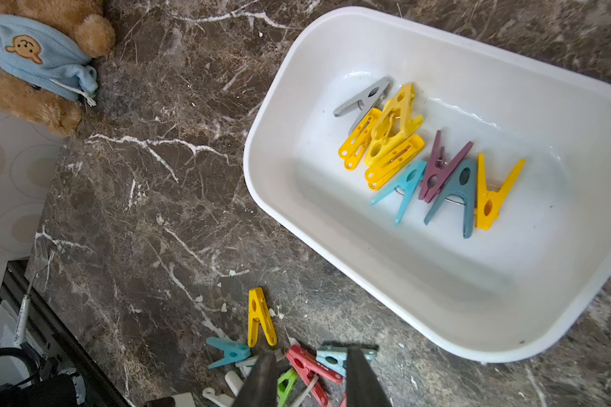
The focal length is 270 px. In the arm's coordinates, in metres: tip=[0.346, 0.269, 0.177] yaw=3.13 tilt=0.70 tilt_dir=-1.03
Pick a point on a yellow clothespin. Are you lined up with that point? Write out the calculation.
Yellow clothespin: pixel (490, 199)
Spot straight below the gripper: (385, 293)
Gap right in the image ~ 0.081 m
Gap up in the image ~ 0.072 m
Image right, in the arm's axes = (cos(yaw), sin(yaw)) = (cos(3.13), sin(3.13)) = (-1.000, 0.012)
Image up, in the arm's axes = (-sin(yaw), cos(yaw)) = (-0.012, -1.000)
Move = gap right * image right + gap up * image up = 0.081 * (-1.000, 0.012) + 0.072 * (-0.012, -1.000) = (-0.082, -0.071) m
Target = tip + move = (0.346, 0.269) + (-0.082, -0.071) = (0.264, 0.198) m
Distance to move = sqrt((-0.082)**2 + (-0.071)**2) = 0.108 m
Lined up (within 0.02 m)? 0.108 >= 0.02, so no
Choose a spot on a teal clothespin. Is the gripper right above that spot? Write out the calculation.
Teal clothespin: pixel (409, 179)
Spot straight below the gripper: (385, 293)
Gap right in the image ~ 0.024 m
Gap up in the image ~ 0.092 m
Image right, in the arm's axes = (cos(yaw), sin(yaw)) = (cos(3.13), sin(3.13)) = (-1.000, 0.012)
Image up, in the arm's axes = (-sin(yaw), cos(yaw)) = (-0.012, -1.000)
Move = gap right * image right + gap up * image up = 0.024 * (-1.000, 0.012) + 0.092 * (-0.012, -1.000) = (-0.025, -0.092) m
Target = tip + move = (0.346, 0.269) + (-0.025, -0.092) = (0.321, 0.177) m
Distance to move = sqrt((-0.025)**2 + (-0.092)**2) = 0.095 m
Lined up (within 0.02 m)? 0.095 >= 0.02, so no
